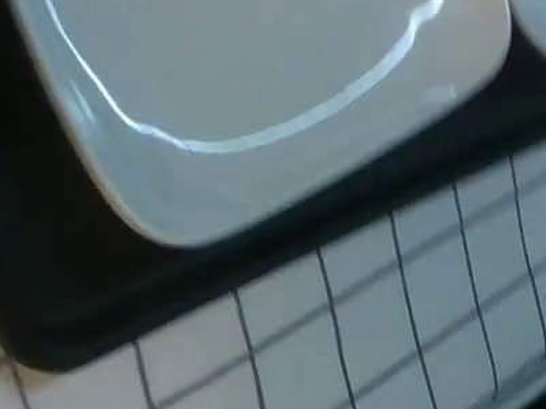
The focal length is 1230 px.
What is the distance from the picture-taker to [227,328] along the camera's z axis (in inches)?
16.40

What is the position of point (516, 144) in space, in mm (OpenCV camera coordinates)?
(109, -27, 554)

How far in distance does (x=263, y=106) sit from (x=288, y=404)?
0.11 m

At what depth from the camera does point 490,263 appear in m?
0.54

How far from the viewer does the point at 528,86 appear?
1.846 feet

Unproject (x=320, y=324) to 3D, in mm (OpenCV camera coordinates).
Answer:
(18, 45, 454)

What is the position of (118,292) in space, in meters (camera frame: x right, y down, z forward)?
(-0.047, 0.027, 0.375)

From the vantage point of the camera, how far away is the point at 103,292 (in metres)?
0.37

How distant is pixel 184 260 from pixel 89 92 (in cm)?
6.2

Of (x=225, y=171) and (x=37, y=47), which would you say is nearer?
(x=37, y=47)

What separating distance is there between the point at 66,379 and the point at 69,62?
0.09 m

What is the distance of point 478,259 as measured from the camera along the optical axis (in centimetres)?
53.5

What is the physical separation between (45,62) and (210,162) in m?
0.08

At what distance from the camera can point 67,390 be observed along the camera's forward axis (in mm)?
363

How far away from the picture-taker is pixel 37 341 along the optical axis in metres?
0.34

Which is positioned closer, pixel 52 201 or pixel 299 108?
pixel 52 201

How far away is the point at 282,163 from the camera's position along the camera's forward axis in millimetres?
431

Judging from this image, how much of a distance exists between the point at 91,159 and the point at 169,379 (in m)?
0.08

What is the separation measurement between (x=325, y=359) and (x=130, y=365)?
0.316ft

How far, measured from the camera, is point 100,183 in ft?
1.18
